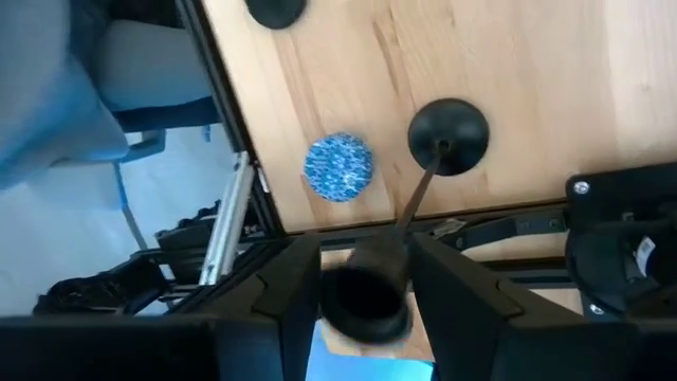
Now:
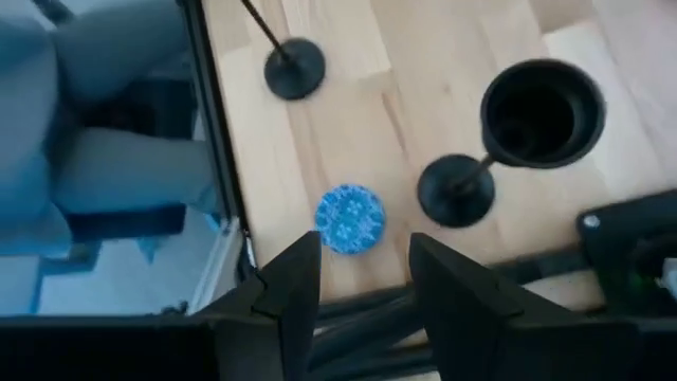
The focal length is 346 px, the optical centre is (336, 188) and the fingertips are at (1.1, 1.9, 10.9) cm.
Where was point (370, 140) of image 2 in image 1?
[361, 77]
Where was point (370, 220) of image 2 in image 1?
[354, 175]
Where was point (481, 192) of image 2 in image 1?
[473, 142]
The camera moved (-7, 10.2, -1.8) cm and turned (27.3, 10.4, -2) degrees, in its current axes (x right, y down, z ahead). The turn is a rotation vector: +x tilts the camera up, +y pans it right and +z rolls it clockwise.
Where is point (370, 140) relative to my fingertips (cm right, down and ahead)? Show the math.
Same point in image 1: (361, 77)
Lens distortion: small
Without the rotation = (361, 77) rotated by (-27.3, -10.4, 2) degrees = (298, 246)
Parallax in y = 246 - 140 = 106 px
Pixels from centre = 246 - 188 = 58 px
Depth = (focal length * move down - pixels from centre * move ahead) / parallax = (346 * 10.2 - 58 * (-1.8)) / 106 = (3529.2 - (-104.4)) / 106 = 3633.6 / 106 = 34.3 cm
Right of the camera = (x - centre x) * depth / focal length = (370 - 336) * 34.3 / 346 = 3.4 cm
Down from the camera = (y - centre y) * depth / focal length = (140 - 188) * 34.3 / 346 = -4.8 cm
From the fingertips = (right, down, depth) - fingertips = (3.4, -4.8, 34.3) - (1.1, 1.9, 10.9) = (2.3, -6.7, 23.4) cm
If I closed now, would that point be between the fingertips? no
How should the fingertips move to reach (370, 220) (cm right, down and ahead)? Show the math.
Same point in image 1: (354, 175)
Lens distortion: small
Without the rotation = (354, 175) rotated by (-27.3, -10.4, 2) degrees = (286, 351)
Parallax in y = 351 - 220 = 131 px
Pixels from centre = 351 - 188 = 163 px
Depth = (focal length * move down - pixels from centre * move ahead) / parallax = (346 * 10.2 - 163 * (-1.8)) / 131 = (3529.2 - (-293.4)) / 131 = 3822.6 / 131 = 29.2 cm
Right of the camera = (x - centre x) * depth / focal length = (370 - 336) * 29.2 / 346 = 2.9 cm
Down from the camera = (y - centre y) * depth / focal length = (220 - 188) * 29.2 / 346 = 2.7 cm
From the fingertips = (right, down, depth) - fingertips = (2.9, 2.7, 29.2) - (1.1, 1.9, 10.9) = (1.8, 0.8, 18.3) cm
If I closed now, would that point be between the fingertips? no
